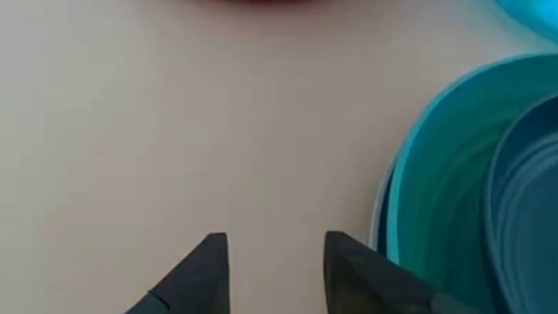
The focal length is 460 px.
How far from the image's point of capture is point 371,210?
213 millimetres

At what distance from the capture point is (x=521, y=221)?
20.4 centimetres

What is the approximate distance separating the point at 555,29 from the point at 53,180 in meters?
0.31

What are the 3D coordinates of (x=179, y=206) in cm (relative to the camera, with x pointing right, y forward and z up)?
(-4.3, 19.6, -2.1)

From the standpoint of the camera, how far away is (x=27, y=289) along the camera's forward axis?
0.533ft

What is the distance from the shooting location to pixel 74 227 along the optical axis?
0.594ft

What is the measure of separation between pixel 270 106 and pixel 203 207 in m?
0.07

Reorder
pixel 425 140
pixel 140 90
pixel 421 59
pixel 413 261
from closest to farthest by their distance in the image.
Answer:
1. pixel 413 261
2. pixel 425 140
3. pixel 140 90
4. pixel 421 59

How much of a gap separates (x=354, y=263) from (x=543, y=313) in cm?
13.3

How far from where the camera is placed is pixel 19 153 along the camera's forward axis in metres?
0.20

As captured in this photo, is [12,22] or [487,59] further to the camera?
[487,59]

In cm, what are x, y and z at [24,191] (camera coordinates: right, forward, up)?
(-10.9, 18.7, -1.5)

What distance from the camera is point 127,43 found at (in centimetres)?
25.7

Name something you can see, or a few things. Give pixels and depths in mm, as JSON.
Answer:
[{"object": "large teal plate", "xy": [441, 142], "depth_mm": 198}]

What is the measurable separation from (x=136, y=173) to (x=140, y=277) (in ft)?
0.17

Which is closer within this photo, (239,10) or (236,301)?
(236,301)

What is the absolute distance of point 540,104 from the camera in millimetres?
212

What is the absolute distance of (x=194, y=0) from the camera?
0.29 metres
